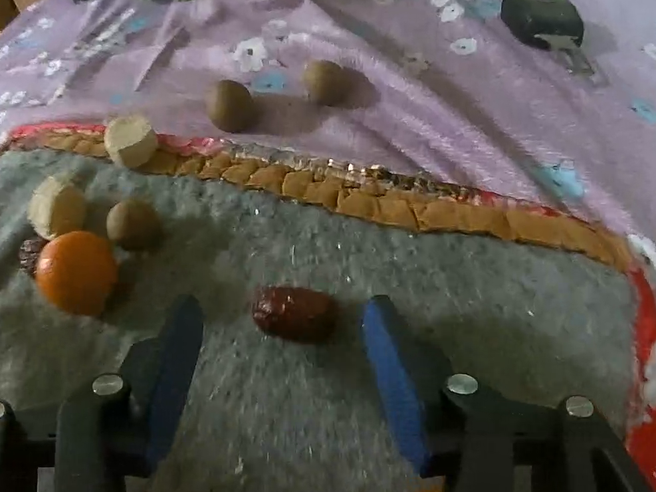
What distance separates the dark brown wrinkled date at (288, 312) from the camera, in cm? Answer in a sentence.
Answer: From the viewpoint of this photo, the dark brown wrinkled date at (288, 312) is 13cm away.
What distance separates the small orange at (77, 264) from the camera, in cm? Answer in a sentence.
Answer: From the viewpoint of this photo, the small orange at (77, 264) is 14cm away.
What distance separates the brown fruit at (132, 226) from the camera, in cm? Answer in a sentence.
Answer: From the viewpoint of this photo, the brown fruit at (132, 226) is 16cm away.
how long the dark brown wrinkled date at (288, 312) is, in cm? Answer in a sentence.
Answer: At full length, the dark brown wrinkled date at (288, 312) measures close to 3cm.
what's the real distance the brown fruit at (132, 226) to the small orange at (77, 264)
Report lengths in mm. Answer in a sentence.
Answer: The direct distance between the brown fruit at (132, 226) and the small orange at (77, 264) works out to 29mm.
